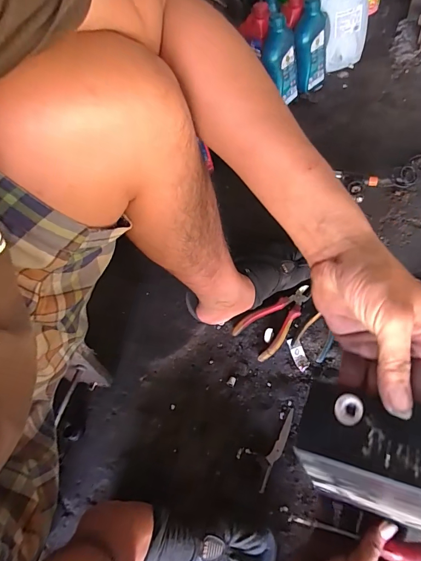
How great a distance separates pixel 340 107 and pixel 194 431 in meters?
0.926

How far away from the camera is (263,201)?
0.318 m

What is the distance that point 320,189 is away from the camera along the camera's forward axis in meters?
0.272

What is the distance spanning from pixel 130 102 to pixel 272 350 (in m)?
0.529

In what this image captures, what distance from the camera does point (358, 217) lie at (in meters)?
0.260

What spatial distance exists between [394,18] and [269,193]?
4.250ft

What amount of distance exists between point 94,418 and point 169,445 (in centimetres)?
14.7

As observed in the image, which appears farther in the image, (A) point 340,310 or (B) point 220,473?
(B) point 220,473

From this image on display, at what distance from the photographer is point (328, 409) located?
0.256 meters

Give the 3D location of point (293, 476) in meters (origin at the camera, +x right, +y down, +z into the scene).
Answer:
(0.147, 0.318, 0.592)

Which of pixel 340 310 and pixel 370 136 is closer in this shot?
pixel 340 310

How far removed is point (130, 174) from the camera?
29.0cm

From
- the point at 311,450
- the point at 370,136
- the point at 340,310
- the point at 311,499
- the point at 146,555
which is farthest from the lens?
the point at 370,136

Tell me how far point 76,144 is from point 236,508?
579 millimetres

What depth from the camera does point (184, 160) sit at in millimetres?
309

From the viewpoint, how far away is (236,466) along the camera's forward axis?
62.5 centimetres

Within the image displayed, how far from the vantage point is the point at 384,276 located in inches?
9.29

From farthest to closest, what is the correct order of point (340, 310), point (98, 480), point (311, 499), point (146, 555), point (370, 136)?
point (370, 136)
point (98, 480)
point (311, 499)
point (146, 555)
point (340, 310)

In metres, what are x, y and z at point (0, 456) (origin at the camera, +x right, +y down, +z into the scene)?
(-0.129, 0.112, 0.274)

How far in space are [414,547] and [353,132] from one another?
0.876 m

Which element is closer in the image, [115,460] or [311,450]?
[311,450]

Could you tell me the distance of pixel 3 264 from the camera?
0.293 m

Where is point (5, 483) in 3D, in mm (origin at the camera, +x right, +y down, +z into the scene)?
(-145, 149, 317)
